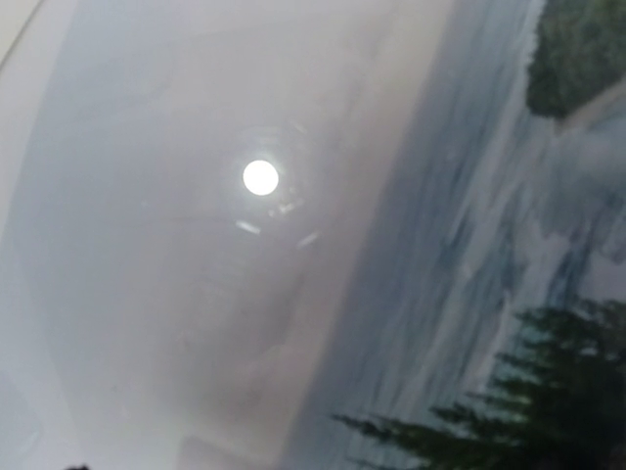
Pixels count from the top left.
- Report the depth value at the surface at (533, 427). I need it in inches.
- 3.7 inches.
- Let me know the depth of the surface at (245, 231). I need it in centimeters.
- 10.9 centimeters.
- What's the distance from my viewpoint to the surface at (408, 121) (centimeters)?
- 10.0 centimeters.
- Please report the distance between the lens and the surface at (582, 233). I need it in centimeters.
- 9.1 centimeters.
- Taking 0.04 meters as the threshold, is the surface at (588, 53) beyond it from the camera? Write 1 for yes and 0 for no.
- 1
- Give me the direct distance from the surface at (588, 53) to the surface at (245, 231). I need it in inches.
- 3.2 inches.
